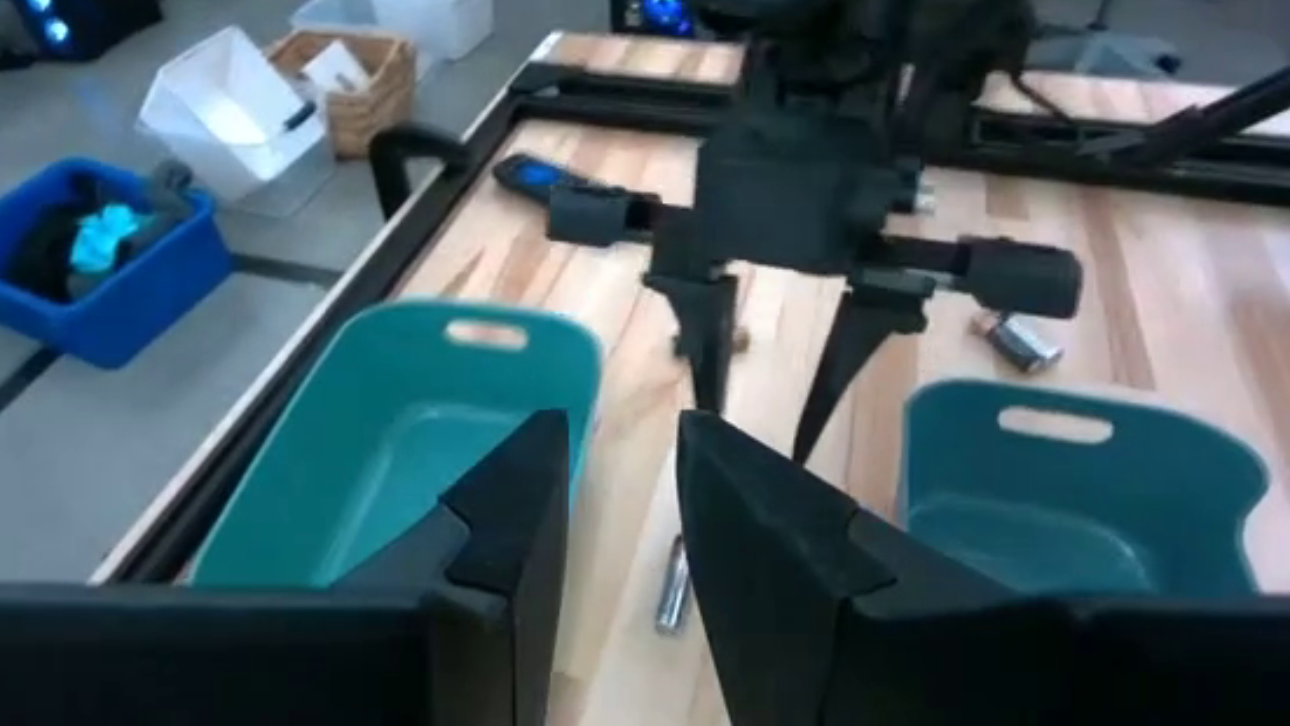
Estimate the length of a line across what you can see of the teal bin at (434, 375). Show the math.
Physical size ≈ 18.6 cm
Edges: (237, 490), (598, 350)
Size in pixels = sqrt((598 - 237)^2 + (490 - 350)^2) = 387 px
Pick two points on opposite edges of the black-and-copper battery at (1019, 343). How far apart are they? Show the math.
Physical size ≈ 5.0 cm
Edges: (980, 313), (1048, 366)
Size in pixels = sqrt((1048 - 980)^2 + (366 - 313)^2) = 86 px
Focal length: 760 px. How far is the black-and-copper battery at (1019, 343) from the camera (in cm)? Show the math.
Depth = focal length * physical size / size in pixels = 760 * 5.0 / 86 = 44.2 cm
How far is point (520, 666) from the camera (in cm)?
5.7
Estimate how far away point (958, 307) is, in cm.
50.4
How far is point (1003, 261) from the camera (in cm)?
24.0
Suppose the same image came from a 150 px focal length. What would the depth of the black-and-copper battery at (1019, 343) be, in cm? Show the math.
Depth = focal length * physical size / size in pixels = 150 * 5.0 / 86 = 8.7 cm
